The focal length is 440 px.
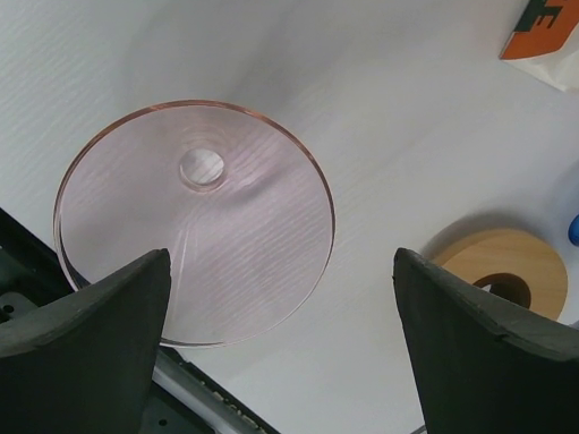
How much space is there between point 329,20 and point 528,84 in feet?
0.461

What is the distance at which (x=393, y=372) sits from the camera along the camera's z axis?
0.376 metres

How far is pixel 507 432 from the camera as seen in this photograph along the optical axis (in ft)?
0.247

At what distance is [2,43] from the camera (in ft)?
0.741

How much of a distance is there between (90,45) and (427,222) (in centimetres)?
24.2

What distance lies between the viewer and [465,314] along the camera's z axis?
0.298ft

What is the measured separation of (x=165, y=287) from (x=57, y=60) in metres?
0.164

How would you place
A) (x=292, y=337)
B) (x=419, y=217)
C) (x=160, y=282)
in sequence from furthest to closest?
(x=292, y=337) → (x=419, y=217) → (x=160, y=282)

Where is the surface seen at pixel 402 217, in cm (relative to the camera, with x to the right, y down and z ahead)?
(7.8, -0.1, 31.2)

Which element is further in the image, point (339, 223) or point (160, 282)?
point (339, 223)

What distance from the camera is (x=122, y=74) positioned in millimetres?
242

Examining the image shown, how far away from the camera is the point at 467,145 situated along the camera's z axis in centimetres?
29.7

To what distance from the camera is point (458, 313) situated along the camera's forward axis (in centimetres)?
9.4

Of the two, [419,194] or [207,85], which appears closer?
[207,85]

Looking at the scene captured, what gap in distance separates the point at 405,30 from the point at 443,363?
0.701 ft

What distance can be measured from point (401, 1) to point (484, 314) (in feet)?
0.717

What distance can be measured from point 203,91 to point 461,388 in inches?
8.32

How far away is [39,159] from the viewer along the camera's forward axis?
0.254 metres

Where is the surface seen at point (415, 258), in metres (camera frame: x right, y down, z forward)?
(0.036, 0.012, 0.128)

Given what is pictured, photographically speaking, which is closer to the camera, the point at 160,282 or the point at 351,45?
the point at 160,282

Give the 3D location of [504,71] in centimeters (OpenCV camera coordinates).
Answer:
(13.7, -9.2, 28.0)

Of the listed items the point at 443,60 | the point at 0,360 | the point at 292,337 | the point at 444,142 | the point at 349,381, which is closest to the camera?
the point at 0,360

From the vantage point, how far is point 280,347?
34.4cm
